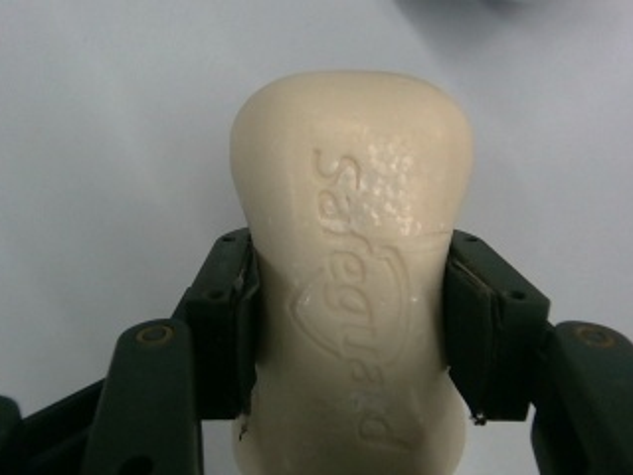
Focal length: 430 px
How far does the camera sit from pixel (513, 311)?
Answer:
I'd estimate 7cm.
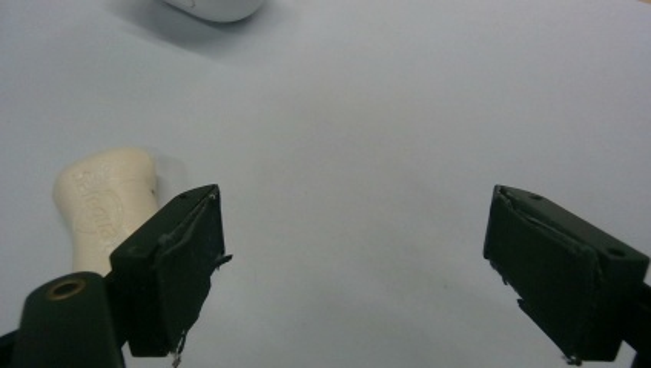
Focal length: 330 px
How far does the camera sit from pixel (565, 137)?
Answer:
I'd estimate 22cm.
